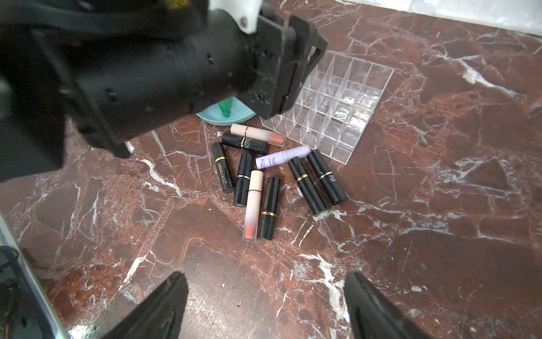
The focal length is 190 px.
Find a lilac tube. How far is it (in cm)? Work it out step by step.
Pixel: (279, 158)
Edges: (256, 164), (310, 150)
Apparent span = √((310 − 256)² + (164 − 150)²) = 56 px
Physical span ≈ 8.1 cm
Distance = focal length × physical span / apparent span = 190 × 8.1 / 56 = 27.5 cm
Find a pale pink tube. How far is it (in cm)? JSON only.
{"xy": [257, 174], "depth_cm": 27.7}
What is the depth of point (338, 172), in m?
0.271
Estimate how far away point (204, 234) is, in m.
0.278
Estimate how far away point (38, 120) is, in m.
0.081
